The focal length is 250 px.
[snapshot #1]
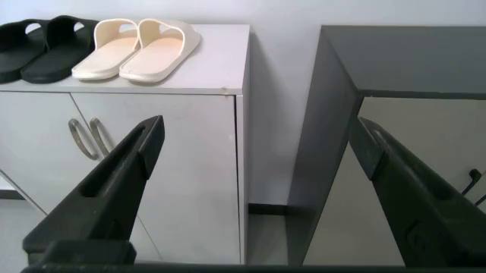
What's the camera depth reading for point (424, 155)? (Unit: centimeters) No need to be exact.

39

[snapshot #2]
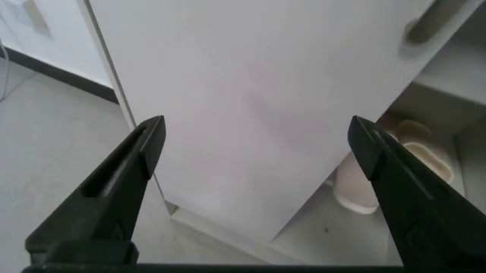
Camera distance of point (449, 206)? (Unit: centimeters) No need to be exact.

7

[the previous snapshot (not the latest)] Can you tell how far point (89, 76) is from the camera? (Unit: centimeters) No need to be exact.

34

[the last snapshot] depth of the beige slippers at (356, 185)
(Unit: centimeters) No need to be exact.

34

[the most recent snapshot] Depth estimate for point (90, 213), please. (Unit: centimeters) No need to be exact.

7

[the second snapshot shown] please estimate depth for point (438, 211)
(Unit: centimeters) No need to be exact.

7

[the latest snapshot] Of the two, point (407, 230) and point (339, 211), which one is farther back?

point (339, 211)

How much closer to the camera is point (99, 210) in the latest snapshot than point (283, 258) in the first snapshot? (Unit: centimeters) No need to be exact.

72

